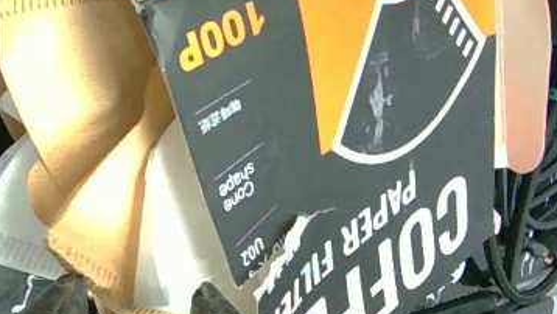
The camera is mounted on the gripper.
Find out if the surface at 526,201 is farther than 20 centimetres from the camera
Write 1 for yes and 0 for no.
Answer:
1
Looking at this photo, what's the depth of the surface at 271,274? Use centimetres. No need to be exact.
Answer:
~16 centimetres
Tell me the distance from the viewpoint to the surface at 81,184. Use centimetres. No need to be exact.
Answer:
~14 centimetres
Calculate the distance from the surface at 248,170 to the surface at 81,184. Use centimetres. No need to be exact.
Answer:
~4 centimetres
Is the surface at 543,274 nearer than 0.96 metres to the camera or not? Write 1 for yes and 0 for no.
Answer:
1
